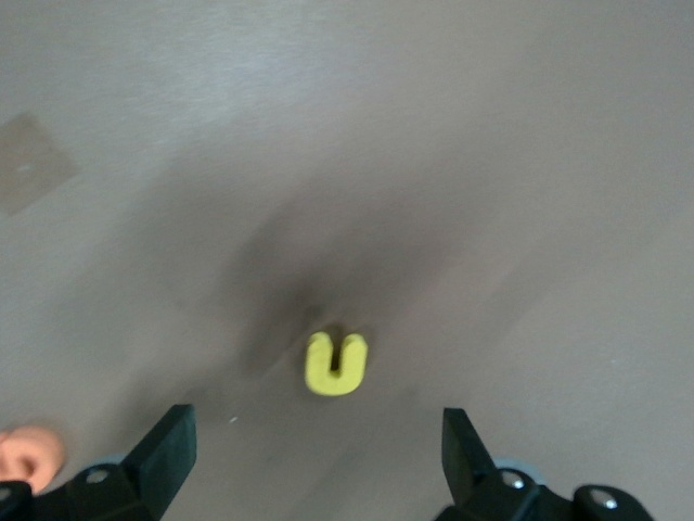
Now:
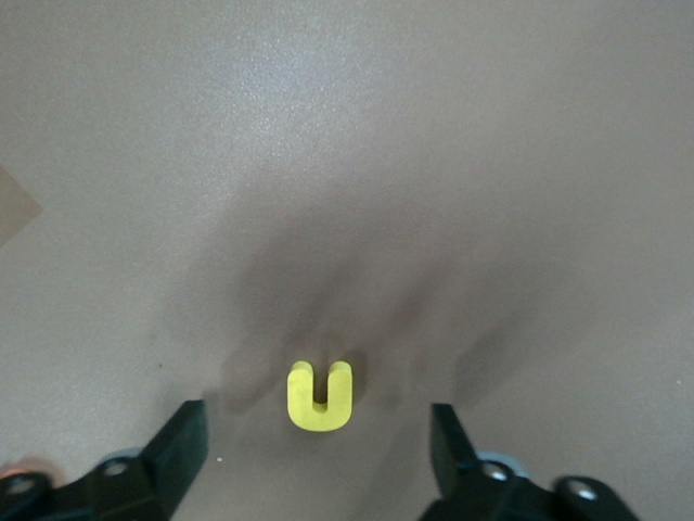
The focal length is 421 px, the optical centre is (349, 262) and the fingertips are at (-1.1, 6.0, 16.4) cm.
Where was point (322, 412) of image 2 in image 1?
[336, 378]
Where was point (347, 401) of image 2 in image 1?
[360, 369]
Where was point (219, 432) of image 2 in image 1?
[234, 395]
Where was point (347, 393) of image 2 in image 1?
[360, 363]
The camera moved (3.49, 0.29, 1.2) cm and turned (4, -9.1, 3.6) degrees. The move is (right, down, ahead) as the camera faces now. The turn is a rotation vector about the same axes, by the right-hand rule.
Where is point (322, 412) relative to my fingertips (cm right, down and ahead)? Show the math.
In image 1: (336, 378)
Lens distortion: small
Without the rotation = (336, 378) rotated by (-4, 9.1, -3.6) degrees = (412, 410)
Shift in x = 412 - 322 = 90 px
Pixels from centre = 412 - 349 = 63 px
Depth = (focal length * move right - pixels from centre * move ahead) / shift = (421 * 3.49 - 63 * 1.2) / 90 = (1469.29 - 75.6) / 90 = 1393.69 / 90 = 15.5 cm
Right of the camera = (x - centre x) * depth / focal length = (322 - 349) * 15.5 / 421 = -1.0 cm
Down from the camera = (y - centre y) * depth / focal length = (412 - 262) * 15.5 / 421 = 5.5 cm
Offset = (right, down, depth) - fingertips = (-1.0, 5.5, 15.5) - (-1.1, 6.0, 16.4) = (0.1, -0.5, -0.9) cm
Between the fingers? yes
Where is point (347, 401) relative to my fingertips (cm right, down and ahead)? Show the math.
In image 1: (360, 369)
Lens distortion: small
Without the rotation = (360, 369) rotated by (-4, 9.1, -3.6) degrees = (437, 400)
Shift in x = 437 - 347 = 90 px
Pixels from centre = 437 - 349 = 88 px
Depth = (focal length * move right - pixels from centre * move ahead) / shift = (421 * 3.49 - 88 * 1.2) / 90 = (1469.29 - 105.6) / 90 = 1363.69 / 90 = 15.2 cm
Right of the camera = (x - centre x) * depth / focal length = (347 - 349) * 15.2 / 421 = -0.1 cm
Down from the camera = (y - centre y) * depth / focal length = (401 - 262) * 15.2 / 421 = 5.0 cm
Offset = (right, down, depth) - fingertips = (-0.1, 5.0, 15.2) - (-1.1, 6.0, 16.4) = (1.0, -1.0, -1.2) cm
Between the fingers? maybe
